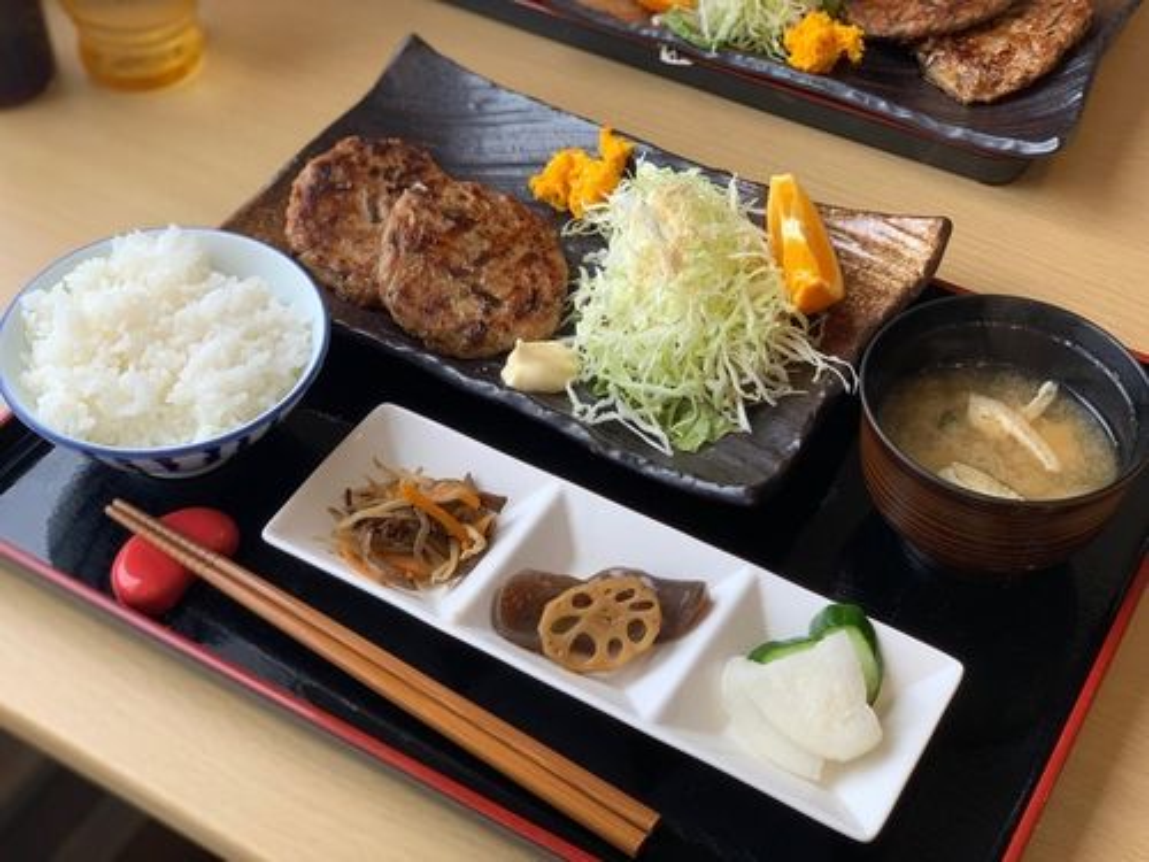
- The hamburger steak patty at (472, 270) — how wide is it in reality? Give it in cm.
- For the hamburger steak patty at (472, 270), the width is 7.6cm.
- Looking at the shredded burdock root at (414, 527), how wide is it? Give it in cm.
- The true width of the shredded burdock root at (414, 527) is 5.7cm.
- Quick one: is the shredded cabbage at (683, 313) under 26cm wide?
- yes
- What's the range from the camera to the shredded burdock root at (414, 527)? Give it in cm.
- Relative to the camera, the shredded burdock root at (414, 527) sits at a depth of 71.7cm.
